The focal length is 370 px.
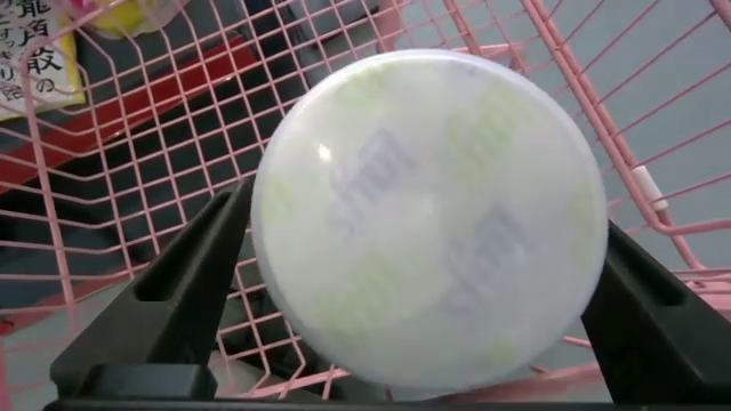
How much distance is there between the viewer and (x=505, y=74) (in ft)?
0.247

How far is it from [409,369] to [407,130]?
4.4cm

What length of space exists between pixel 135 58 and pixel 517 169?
0.506 meters

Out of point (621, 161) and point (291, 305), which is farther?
point (621, 161)

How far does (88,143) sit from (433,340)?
55.9 cm

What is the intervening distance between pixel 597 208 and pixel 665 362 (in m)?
0.030

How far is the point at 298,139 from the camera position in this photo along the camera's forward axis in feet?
0.244

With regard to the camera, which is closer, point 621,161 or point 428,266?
point 428,266

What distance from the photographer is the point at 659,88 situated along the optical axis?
86.6cm

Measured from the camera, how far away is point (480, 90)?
0.242 feet

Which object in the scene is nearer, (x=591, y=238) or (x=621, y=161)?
(x=591, y=238)

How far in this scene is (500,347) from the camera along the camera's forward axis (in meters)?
0.067

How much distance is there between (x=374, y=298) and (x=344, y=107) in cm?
3.7

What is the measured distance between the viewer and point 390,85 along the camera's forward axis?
7.5 cm

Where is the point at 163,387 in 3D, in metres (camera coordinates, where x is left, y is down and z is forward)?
(0.033, 0.030, 0.062)

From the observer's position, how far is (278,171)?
0.073 meters

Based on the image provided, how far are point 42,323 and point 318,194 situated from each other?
48.29 inches

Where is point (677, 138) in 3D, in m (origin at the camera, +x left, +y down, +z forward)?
(-0.708, -0.155, 0.843)

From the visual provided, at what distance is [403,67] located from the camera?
0.248ft

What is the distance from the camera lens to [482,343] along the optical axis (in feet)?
0.219

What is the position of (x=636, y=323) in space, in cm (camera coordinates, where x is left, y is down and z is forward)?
(-5.5, 2.3, 7.5)
